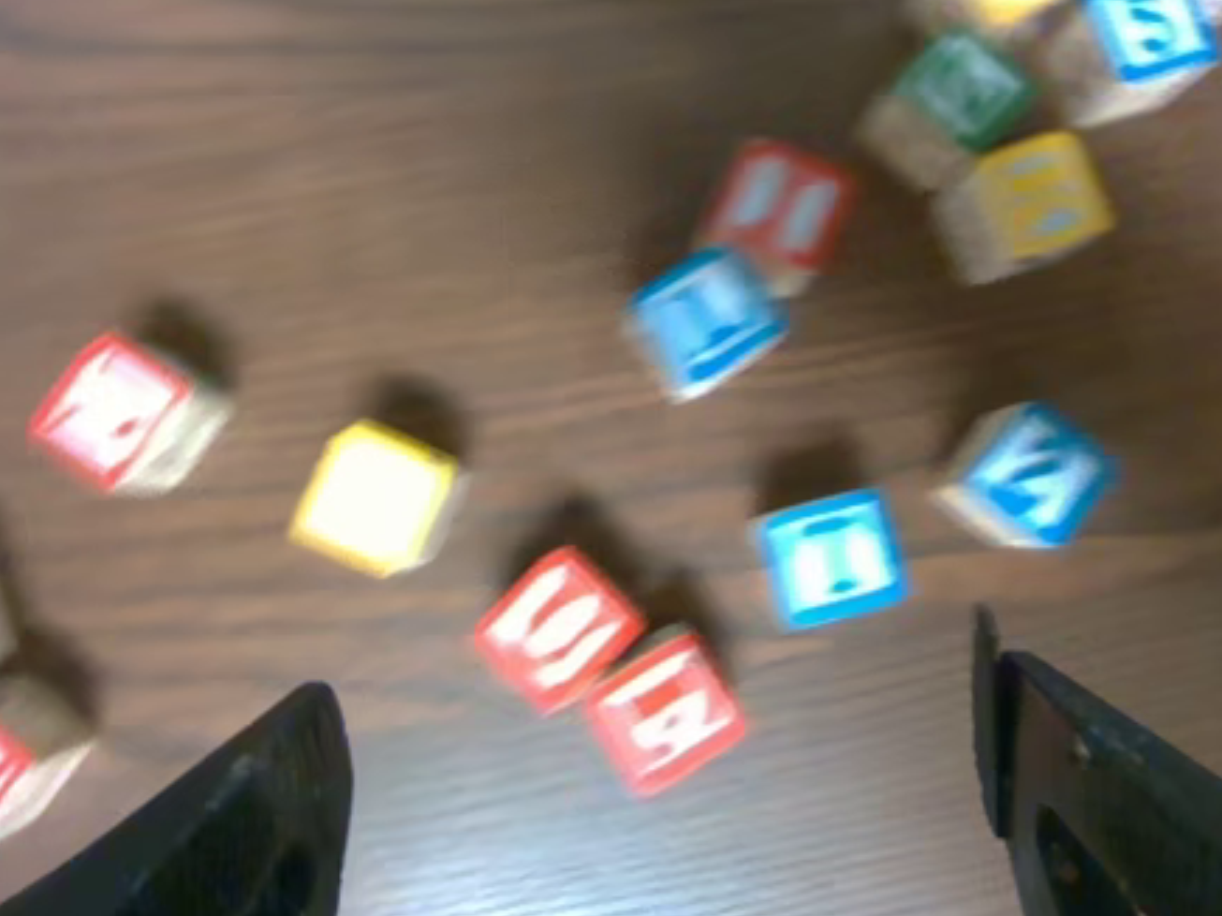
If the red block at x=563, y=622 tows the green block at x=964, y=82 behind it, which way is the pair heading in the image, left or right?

Left.

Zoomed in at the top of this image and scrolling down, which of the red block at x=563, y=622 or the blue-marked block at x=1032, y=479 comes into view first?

The blue-marked block.

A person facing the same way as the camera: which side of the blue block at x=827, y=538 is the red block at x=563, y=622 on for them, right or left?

Left.

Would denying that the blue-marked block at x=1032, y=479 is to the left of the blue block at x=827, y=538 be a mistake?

No.

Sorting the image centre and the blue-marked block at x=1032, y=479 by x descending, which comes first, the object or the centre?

The object.

